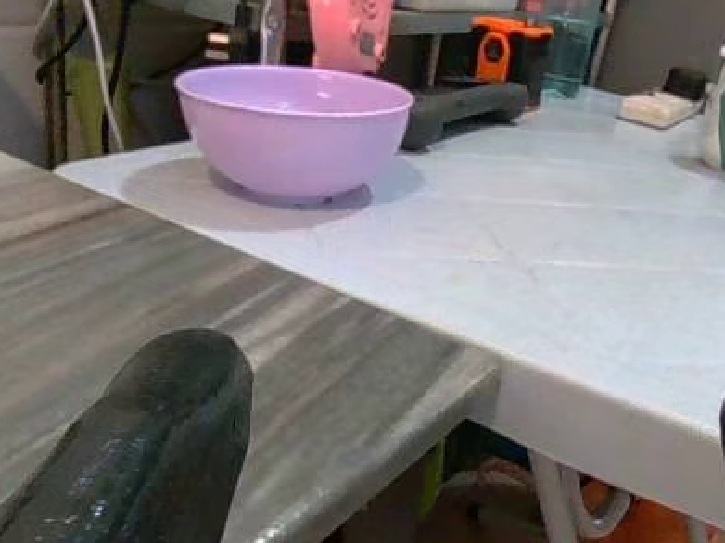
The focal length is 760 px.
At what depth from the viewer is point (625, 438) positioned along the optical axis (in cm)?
29.7

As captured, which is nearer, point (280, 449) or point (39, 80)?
point (280, 449)

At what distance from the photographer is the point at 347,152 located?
1.478 ft

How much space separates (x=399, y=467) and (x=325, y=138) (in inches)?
9.07

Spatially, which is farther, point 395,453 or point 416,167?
point 416,167

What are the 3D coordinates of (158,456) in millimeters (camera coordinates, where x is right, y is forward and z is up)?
(-19, 70, -17)

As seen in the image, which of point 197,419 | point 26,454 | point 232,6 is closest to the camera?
point 197,419

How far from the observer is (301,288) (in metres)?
0.37

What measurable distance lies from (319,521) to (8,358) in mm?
140

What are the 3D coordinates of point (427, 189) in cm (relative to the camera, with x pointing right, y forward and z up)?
(4.7, 53.3, 5.8)

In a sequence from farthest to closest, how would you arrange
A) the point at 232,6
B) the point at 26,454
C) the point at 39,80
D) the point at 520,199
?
the point at 39,80 → the point at 232,6 → the point at 520,199 → the point at 26,454

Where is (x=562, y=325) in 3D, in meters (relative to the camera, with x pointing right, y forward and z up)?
(0.098, 0.355, -0.026)

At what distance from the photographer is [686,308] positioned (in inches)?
15.05

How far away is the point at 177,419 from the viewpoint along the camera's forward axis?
2.98 inches

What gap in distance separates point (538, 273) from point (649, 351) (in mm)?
93

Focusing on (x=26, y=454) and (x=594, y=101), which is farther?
(x=594, y=101)

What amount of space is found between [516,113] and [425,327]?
1.494ft

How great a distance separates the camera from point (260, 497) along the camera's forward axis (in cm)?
22.8

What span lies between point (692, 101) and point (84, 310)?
81.3 cm

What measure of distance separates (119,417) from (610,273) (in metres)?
0.39

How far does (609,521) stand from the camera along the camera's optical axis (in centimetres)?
70.1

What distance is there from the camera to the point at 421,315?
0.35 m

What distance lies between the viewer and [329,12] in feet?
1.94
